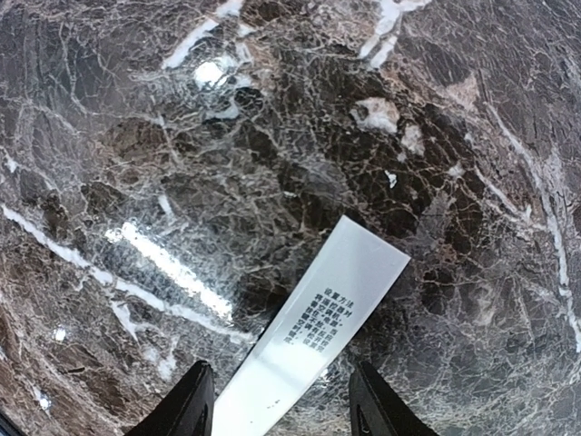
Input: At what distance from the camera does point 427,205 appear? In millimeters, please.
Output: approx. 103 mm
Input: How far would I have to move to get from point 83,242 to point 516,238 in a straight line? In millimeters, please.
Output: approx. 182 mm
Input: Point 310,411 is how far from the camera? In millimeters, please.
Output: approx. 121 mm
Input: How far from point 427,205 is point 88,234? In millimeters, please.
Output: approx. 135 mm
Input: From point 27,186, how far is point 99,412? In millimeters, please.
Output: approx. 131 mm
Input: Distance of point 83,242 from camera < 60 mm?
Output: no
